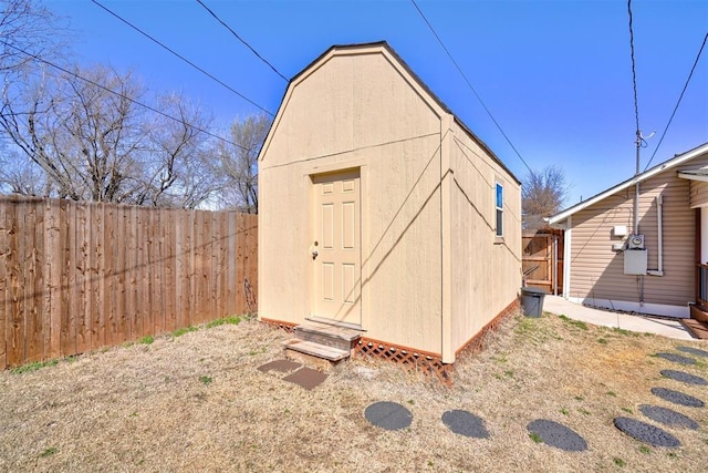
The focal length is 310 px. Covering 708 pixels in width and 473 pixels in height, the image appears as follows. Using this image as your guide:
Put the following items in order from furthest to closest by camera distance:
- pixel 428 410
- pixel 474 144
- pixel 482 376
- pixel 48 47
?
pixel 48 47 → pixel 474 144 → pixel 482 376 → pixel 428 410

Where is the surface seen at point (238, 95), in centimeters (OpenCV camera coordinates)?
(-295, -358, 801)

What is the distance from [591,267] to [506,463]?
8523 millimetres

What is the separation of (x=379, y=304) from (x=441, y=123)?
2335mm

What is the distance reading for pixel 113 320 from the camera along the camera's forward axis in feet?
14.5

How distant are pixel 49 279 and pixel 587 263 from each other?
1143 centimetres

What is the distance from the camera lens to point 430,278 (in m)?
3.69

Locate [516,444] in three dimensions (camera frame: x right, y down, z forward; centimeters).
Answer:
(130, 167, 252)

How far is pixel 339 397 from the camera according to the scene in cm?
324

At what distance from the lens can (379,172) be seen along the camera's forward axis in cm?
415

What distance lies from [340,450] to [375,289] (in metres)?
2.00

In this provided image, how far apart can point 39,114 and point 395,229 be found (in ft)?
38.5

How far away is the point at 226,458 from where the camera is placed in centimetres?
229

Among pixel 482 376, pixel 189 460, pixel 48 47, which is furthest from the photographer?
pixel 48 47

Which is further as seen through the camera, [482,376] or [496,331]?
[496,331]

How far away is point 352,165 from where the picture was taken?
4.38m

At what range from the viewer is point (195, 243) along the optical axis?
5.48m

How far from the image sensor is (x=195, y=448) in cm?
238

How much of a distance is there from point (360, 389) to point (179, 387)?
6.39 feet

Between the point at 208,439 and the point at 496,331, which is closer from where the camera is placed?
the point at 208,439

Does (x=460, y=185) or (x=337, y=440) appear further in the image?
(x=460, y=185)

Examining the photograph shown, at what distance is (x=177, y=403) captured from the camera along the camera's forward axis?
3.04 metres

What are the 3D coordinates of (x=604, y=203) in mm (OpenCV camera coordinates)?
(6886, -912, 8633)
